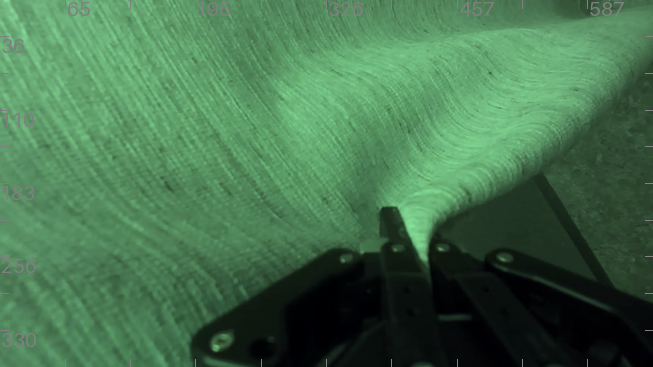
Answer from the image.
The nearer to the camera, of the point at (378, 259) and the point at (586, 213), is the point at (378, 259).
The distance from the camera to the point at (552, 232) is 134.5 centimeters.
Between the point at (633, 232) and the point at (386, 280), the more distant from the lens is the point at (633, 232).
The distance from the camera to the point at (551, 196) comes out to 130.1 centimeters.
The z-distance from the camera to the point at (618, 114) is 108.8 centimeters.
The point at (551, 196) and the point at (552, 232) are 14.0 centimeters apart.
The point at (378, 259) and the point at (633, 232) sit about 140.3 centimeters from each other.
